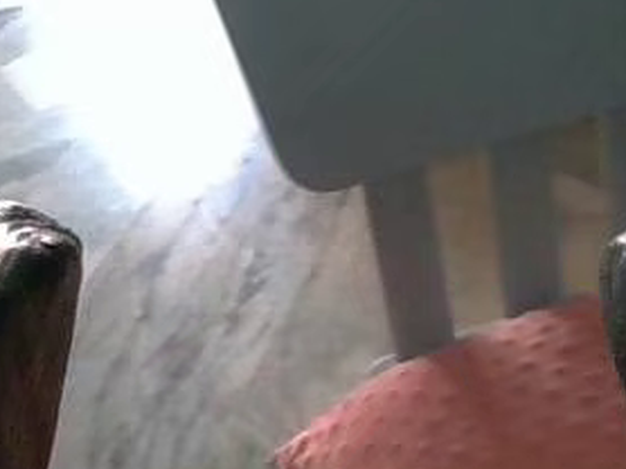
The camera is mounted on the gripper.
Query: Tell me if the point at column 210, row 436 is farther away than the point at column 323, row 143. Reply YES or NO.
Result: YES
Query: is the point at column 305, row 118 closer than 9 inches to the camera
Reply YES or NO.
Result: NO
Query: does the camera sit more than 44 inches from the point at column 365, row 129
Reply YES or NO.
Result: NO
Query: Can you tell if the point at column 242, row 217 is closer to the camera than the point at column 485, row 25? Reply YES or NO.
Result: NO
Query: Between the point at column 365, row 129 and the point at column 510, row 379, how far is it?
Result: Approximately 7.1 inches
